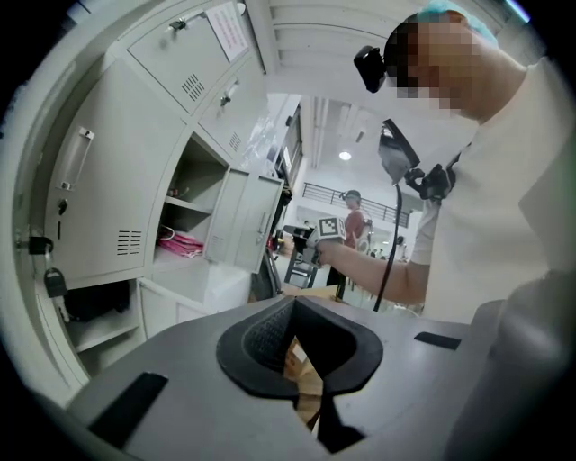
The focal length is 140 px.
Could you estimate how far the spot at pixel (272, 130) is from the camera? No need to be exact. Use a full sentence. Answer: Looking through the camera, the spot at pixel (272, 130) is about 0.97 metres away.
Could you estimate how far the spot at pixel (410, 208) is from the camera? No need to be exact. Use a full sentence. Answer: Looking through the camera, the spot at pixel (410, 208) is about 4.92 metres away.
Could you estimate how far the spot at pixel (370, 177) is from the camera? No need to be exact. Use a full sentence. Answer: Looking through the camera, the spot at pixel (370, 177) is about 5.83 metres away.
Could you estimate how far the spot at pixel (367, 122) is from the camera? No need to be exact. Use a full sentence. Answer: Looking through the camera, the spot at pixel (367, 122) is about 3.32 metres away.
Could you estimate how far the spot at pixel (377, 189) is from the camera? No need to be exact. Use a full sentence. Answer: Looking through the camera, the spot at pixel (377, 189) is about 5.76 metres away.
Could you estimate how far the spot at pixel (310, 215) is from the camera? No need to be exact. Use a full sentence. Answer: Looking through the camera, the spot at pixel (310, 215) is about 6.45 metres away.
